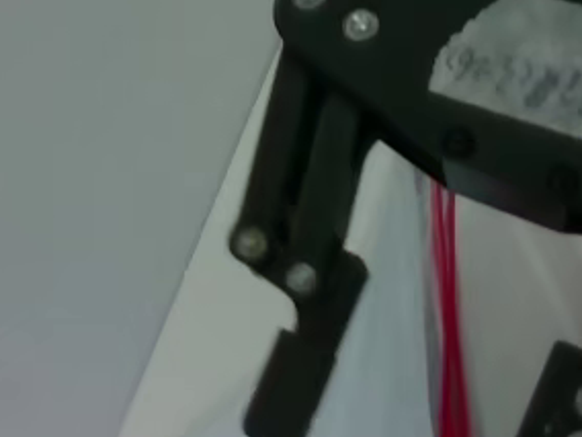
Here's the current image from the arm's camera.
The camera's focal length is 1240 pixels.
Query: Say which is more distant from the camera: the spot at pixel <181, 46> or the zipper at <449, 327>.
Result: the spot at pixel <181, 46>
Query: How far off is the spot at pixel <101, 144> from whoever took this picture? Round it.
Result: 0.55 m
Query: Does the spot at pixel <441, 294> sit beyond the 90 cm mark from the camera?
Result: no
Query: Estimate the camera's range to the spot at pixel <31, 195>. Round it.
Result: 0.51 m
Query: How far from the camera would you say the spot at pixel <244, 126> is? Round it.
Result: 0.63 m
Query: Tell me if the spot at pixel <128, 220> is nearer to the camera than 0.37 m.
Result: no
